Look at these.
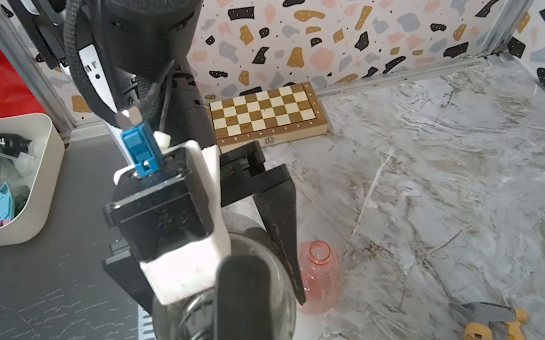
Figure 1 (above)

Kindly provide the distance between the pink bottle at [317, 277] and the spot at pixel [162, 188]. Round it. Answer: I get 0.37 m.
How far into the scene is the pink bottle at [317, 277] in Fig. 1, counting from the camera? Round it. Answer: I'd say 0.44 m.
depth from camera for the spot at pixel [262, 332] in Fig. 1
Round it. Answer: The spot at pixel [262, 332] in Fig. 1 sits about 0.08 m away.
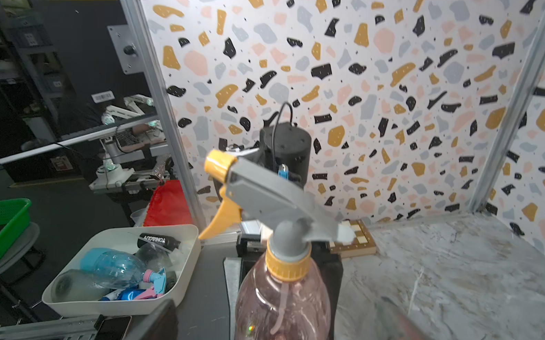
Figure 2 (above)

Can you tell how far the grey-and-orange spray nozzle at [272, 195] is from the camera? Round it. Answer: Its depth is about 0.12 m.
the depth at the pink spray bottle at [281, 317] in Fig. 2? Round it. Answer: Close to 0.15 m.
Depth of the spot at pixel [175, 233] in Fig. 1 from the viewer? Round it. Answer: Roughly 0.11 m.
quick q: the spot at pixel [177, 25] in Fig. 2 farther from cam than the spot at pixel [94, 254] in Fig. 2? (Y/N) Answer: N
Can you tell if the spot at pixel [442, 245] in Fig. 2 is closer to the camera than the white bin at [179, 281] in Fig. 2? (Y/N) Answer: N
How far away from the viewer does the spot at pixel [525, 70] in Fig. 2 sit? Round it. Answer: It's 0.64 m away.
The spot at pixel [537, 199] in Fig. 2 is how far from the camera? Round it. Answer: I'd estimate 0.66 m.
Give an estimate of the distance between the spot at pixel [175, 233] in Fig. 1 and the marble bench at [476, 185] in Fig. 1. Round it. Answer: Close to 0.65 m.
